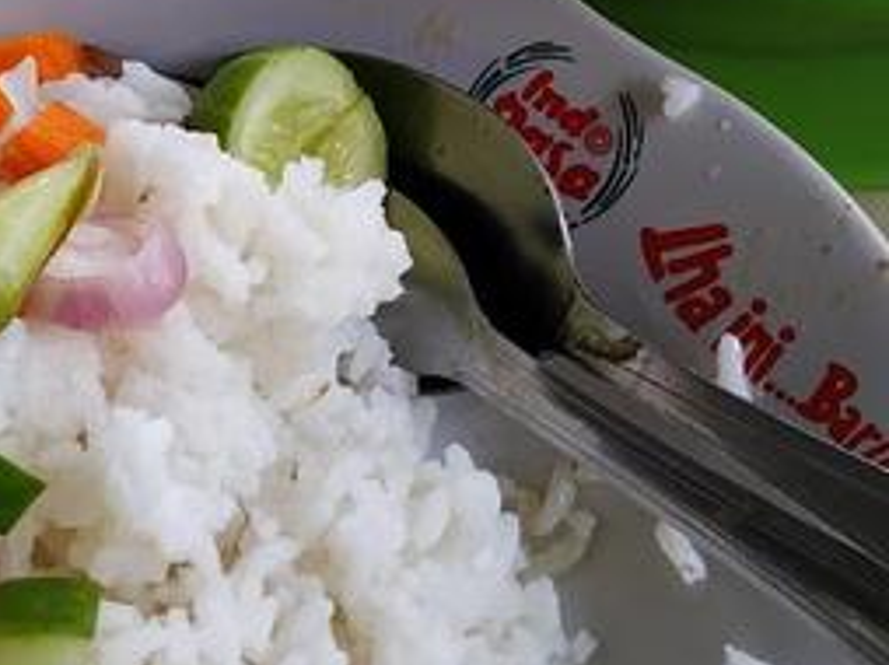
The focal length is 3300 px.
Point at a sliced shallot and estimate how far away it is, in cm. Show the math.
Pixel: (110, 274)
Edge pixels: (22, 306), (183, 250)
Size in the image = sqrt((183 - 22)^2 + (306 - 250)^2) = 170 px
Actual size: about 2.4 cm
Distance from the camera = focal length * actual size / size in the image = 3300 * 2.4 / 170 = 46.6 cm
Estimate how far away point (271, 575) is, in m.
0.463
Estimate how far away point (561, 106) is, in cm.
50.3
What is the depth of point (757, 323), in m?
0.481
